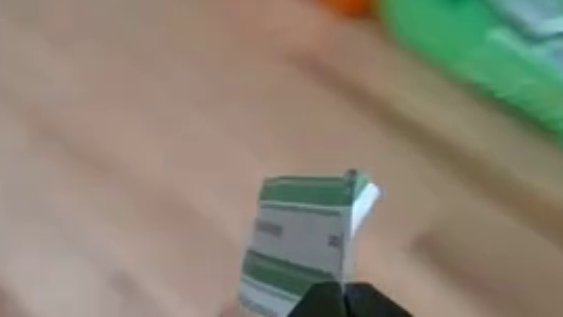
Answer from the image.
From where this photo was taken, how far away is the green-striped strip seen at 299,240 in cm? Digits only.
13.5
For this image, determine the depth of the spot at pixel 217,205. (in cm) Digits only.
32.0
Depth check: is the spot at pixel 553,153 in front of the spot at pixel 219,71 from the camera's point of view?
Yes
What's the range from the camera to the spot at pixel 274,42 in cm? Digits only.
36.0
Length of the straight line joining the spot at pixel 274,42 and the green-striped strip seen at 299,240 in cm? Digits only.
23.8
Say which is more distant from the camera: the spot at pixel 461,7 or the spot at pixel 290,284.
spot at pixel 461,7
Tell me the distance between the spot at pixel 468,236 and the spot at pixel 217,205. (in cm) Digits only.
11.5
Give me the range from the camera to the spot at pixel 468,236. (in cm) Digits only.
29.6
